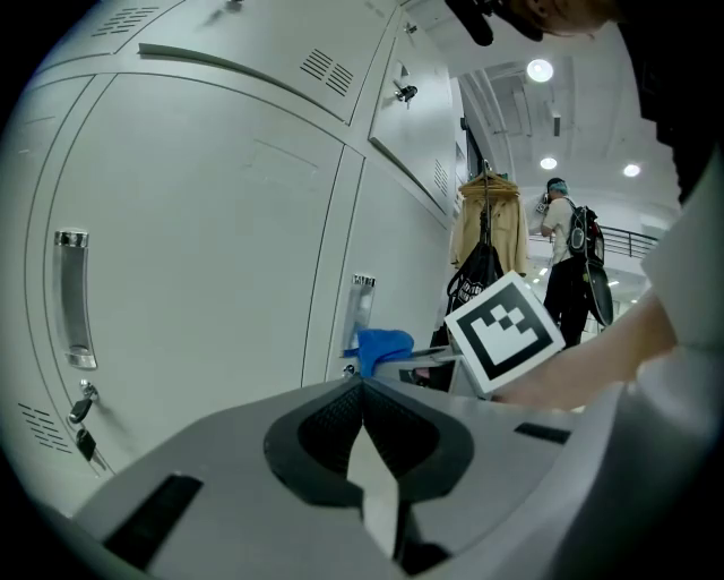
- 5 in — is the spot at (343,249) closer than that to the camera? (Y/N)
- N
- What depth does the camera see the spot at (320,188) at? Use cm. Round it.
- 15 cm
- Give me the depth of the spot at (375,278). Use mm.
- 226 mm
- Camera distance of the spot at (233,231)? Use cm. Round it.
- 11 cm
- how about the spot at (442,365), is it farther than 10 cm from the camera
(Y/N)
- Y
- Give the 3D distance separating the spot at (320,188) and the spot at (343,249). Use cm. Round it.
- 7 cm
